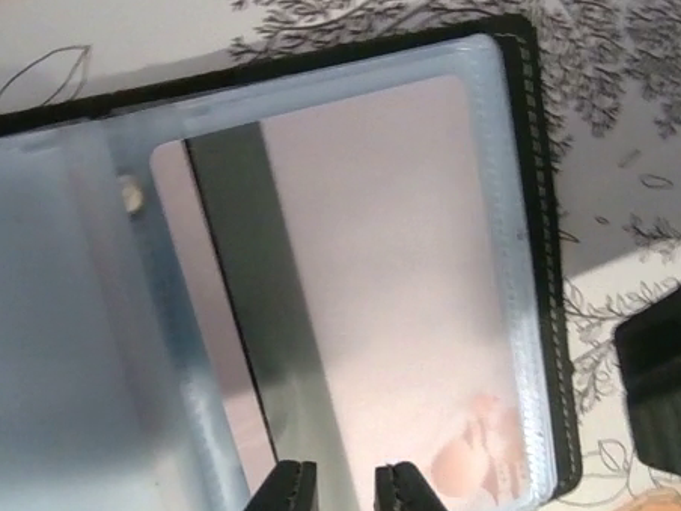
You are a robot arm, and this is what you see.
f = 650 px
The depth of the spot at pixel (x=603, y=380) is 150 millimetres.
In this photo, of the spot at pixel (x=112, y=354) and the spot at pixel (x=488, y=361), the more distant one is the spot at pixel (x=488, y=361).
The depth of the spot at pixel (x=342, y=165) is 112 millimetres.
